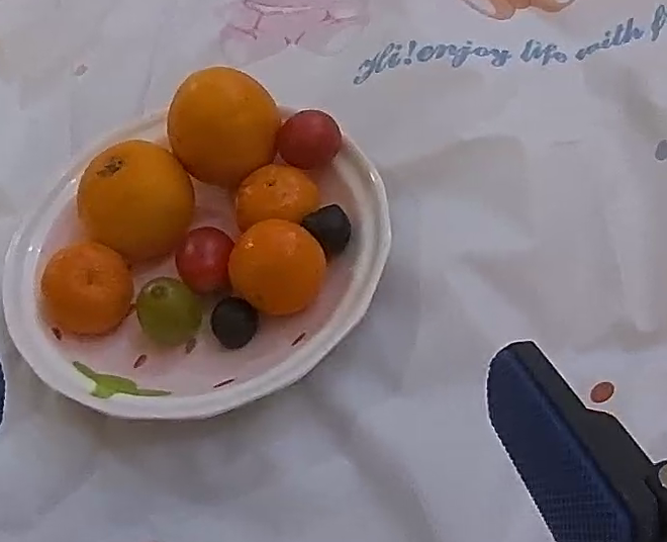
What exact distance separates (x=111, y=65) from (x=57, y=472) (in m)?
0.274

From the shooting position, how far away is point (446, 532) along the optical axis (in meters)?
0.210

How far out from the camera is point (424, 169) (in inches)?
12.25

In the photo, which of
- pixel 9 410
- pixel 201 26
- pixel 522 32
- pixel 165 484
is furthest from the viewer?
pixel 201 26

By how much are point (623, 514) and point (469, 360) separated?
7.22 inches

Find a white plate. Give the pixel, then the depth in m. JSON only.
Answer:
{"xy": [351, 303], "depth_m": 0.268}

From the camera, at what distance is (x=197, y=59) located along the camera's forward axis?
1.272ft

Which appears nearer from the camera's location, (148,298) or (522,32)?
(148,298)

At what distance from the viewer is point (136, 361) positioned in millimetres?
285

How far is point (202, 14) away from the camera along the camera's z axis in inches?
16.22

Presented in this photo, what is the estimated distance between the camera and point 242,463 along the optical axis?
250mm

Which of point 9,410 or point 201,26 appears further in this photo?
point 201,26

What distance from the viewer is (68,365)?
0.267 m

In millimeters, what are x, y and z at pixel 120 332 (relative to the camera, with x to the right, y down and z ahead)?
(-104, 32, 296)

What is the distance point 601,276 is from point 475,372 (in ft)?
0.244

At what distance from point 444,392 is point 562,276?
7.6 cm

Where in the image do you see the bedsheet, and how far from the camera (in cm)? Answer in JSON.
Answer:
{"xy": [573, 263], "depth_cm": 27.0}

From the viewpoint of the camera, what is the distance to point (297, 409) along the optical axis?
0.854 feet

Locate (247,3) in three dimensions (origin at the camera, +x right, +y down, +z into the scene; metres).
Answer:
(-0.060, -0.191, 0.415)
